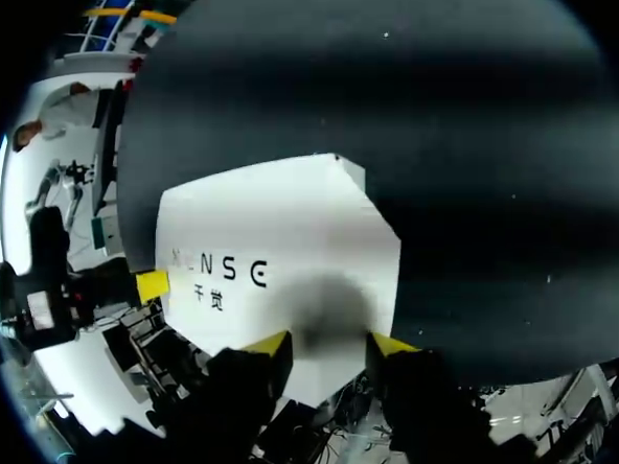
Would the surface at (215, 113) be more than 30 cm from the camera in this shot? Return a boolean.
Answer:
False
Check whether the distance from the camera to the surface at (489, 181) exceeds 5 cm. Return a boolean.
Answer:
True
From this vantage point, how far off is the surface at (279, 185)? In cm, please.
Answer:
That's 11.7 cm.
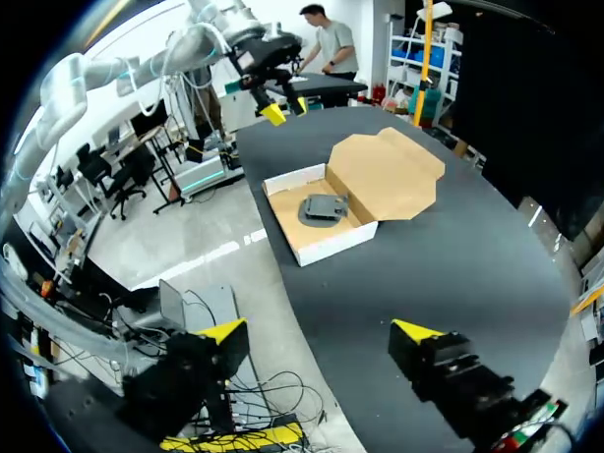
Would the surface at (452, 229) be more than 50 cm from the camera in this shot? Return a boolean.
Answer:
False
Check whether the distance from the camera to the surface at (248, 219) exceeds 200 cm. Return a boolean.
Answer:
False
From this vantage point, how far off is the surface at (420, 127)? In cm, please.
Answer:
That's 224.0 cm.
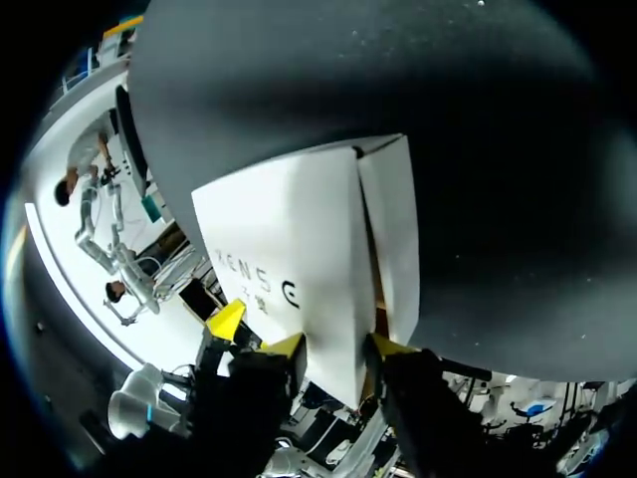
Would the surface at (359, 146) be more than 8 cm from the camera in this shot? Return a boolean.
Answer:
False
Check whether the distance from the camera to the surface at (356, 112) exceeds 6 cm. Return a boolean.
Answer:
True
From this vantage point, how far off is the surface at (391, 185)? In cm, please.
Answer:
That's 7.4 cm.
